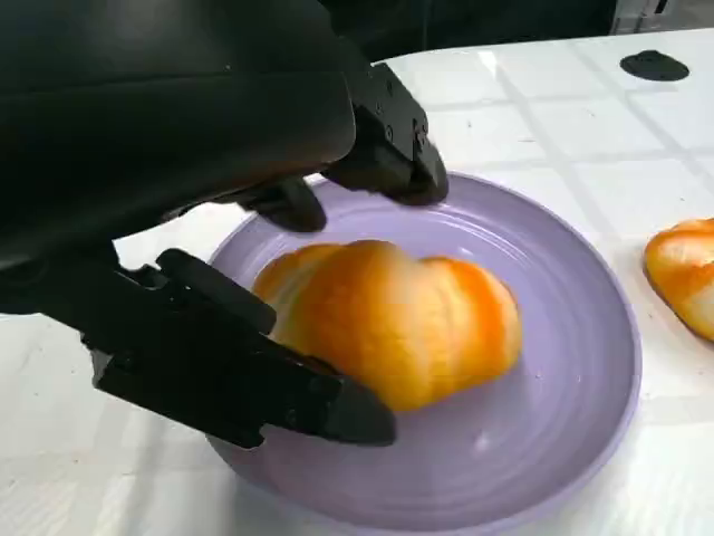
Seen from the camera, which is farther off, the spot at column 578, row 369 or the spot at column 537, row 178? spot at column 537, row 178
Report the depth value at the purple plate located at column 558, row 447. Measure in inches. 6.5
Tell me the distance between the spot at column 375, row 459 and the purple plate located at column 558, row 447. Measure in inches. 2.8
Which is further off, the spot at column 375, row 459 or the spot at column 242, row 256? spot at column 242, row 256
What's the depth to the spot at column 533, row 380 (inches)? 7.5
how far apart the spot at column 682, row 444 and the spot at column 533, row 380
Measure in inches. 2.4
